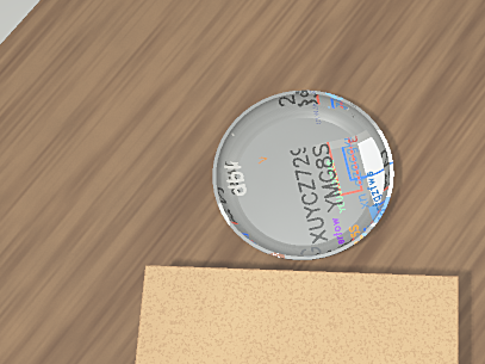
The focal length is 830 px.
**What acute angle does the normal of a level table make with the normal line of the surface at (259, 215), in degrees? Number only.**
0

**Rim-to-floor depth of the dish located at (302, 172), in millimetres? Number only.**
13

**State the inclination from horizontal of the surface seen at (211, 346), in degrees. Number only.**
0

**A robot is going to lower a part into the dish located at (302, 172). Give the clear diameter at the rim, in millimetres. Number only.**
108

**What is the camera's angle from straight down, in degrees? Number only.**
22

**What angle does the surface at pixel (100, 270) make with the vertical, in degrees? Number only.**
90

